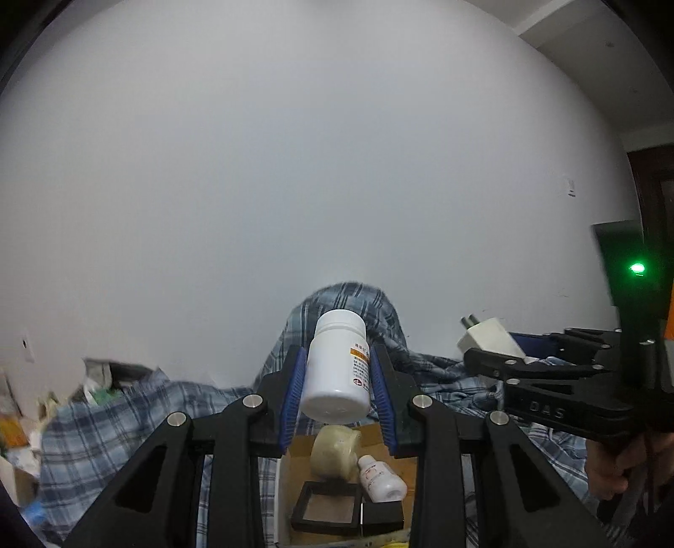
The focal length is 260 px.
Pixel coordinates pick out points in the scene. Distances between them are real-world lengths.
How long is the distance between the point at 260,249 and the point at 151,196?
10.77 inches

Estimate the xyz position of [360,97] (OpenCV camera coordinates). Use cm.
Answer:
(5.7, -44.2, 49.5)

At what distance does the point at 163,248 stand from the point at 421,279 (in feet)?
1.828

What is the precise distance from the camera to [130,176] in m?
0.396

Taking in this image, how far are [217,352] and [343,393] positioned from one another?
0.455 metres

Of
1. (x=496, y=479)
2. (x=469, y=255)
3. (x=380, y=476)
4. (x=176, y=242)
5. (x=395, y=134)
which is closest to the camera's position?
(x=496, y=479)

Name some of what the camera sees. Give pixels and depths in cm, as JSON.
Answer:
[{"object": "small white bottle", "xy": [381, 478], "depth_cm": 21.5}, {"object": "tape roll", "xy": [335, 451], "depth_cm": 25.0}]

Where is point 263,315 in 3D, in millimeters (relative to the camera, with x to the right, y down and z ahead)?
(-143, 60, 490)

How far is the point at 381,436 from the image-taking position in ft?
1.070

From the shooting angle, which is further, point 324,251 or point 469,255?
point 469,255

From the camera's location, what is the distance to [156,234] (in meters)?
0.427

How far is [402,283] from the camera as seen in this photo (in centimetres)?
55.4

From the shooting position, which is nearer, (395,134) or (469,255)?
(395,134)

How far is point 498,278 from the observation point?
2.043 feet

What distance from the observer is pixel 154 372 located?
374mm

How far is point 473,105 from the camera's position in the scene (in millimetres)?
566

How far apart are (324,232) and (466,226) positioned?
14.14 inches

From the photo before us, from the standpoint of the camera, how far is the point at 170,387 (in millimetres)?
338
